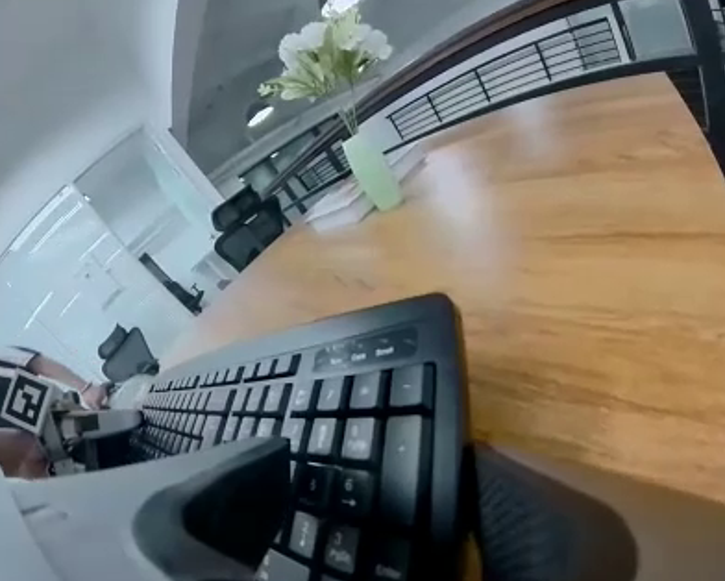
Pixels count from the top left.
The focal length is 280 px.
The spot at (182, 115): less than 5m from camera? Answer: Yes.
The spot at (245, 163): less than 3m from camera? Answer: No.
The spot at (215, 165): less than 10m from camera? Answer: Yes.
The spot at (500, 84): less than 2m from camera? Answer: No.
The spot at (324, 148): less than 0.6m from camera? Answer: No.
